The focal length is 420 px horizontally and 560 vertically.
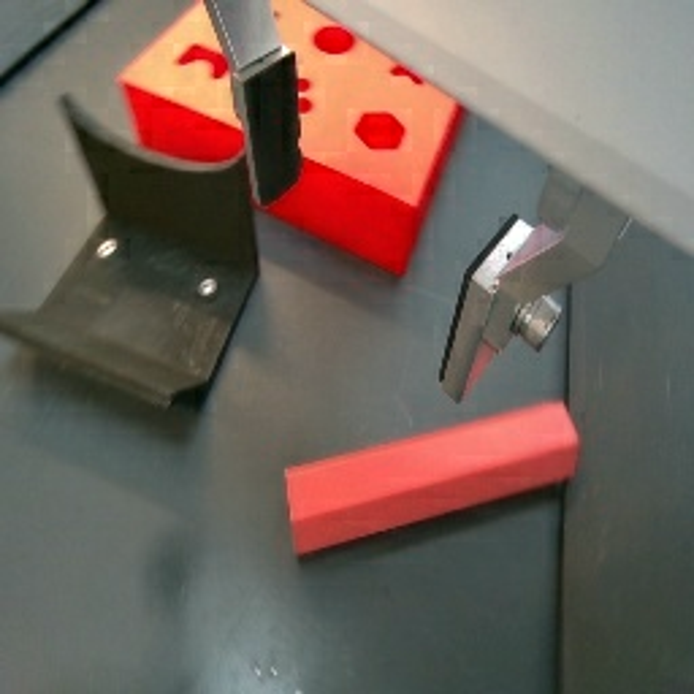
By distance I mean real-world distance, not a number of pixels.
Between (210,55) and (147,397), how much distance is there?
224 mm

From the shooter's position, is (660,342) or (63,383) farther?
(63,383)

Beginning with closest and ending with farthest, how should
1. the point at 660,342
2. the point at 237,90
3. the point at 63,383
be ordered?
the point at 237,90
the point at 660,342
the point at 63,383

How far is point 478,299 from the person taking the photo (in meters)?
0.109

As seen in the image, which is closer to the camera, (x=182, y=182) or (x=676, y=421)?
(x=676, y=421)

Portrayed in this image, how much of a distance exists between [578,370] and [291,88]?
209 millimetres

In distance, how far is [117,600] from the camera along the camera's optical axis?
201 millimetres

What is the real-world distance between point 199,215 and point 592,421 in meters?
0.252

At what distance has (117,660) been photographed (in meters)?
0.190

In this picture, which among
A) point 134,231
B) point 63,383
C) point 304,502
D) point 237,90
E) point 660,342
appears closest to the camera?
point 237,90

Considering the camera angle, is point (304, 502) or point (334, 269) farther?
point (334, 269)

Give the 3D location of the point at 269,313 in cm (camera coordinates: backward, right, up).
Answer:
(-27.9, -4.6, 1.7)

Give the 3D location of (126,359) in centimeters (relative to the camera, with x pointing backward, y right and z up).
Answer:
(-23.5, -11.9, -0.5)

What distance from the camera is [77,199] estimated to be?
318 millimetres

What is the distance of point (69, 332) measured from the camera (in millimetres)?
245

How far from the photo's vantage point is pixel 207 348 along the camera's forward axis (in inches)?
10.12

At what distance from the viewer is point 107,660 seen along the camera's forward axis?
0.190 metres

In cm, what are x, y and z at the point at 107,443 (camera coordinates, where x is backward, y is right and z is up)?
(-23.5, -13.0, -4.0)

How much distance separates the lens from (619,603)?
0.185 metres

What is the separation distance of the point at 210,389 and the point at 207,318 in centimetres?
3.5

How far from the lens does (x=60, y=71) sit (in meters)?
0.389

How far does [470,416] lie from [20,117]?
407 millimetres

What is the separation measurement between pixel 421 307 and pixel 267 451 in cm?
12.6
